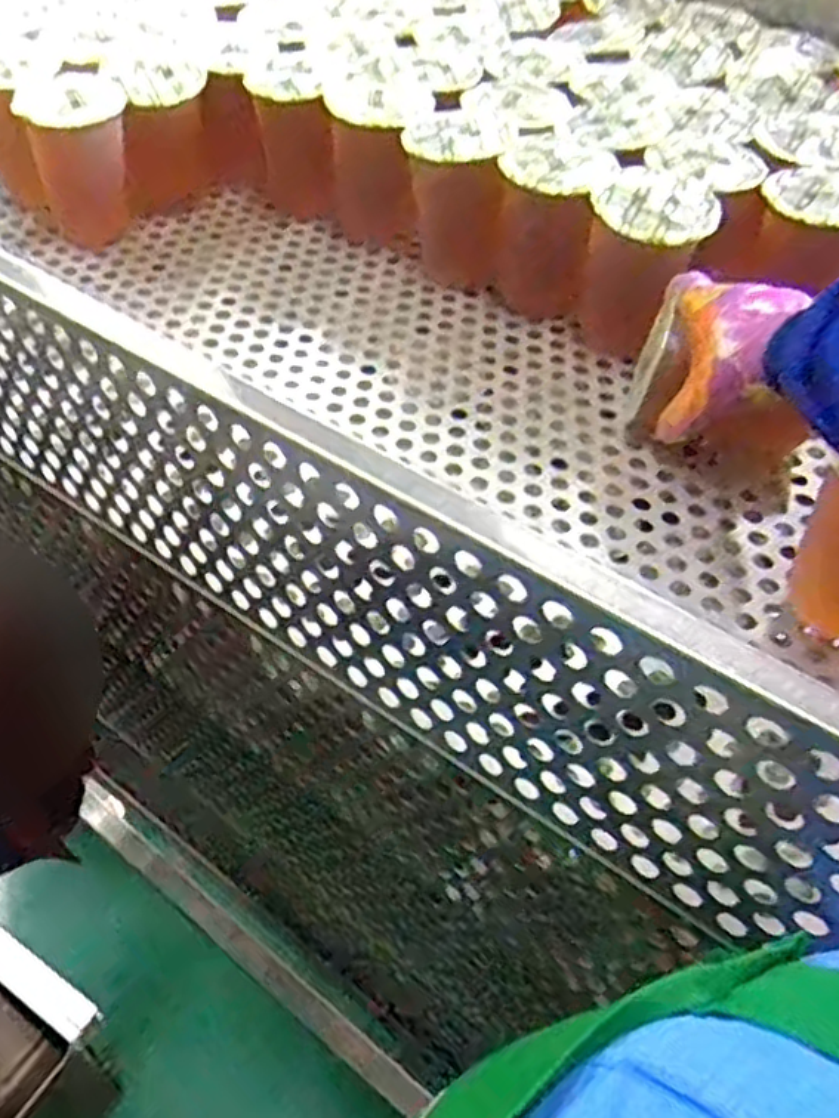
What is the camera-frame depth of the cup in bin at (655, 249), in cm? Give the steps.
Edge pixels: (699, 181), (589, 346)
Actual size across the view ≈ 15.0 cm
Size in the image = √((699 - 589)² + (346 - 181)²) = 198 px
Focal length ≈ 930 px
Distance = focal length · actual size / size in the image = 930 · 15.0 / 198 = 70.5 cm
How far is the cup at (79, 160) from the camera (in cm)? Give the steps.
Edge pixels: (69, 70), (79, 246)
Actual size across the view ≈ 15.2 cm
Size in the image = √((79 - 69)² + (246 - 70)²) = 176 px
Distance = focal length · actual size / size in the image = 930 · 15.2 / 176 = 80.3 cm
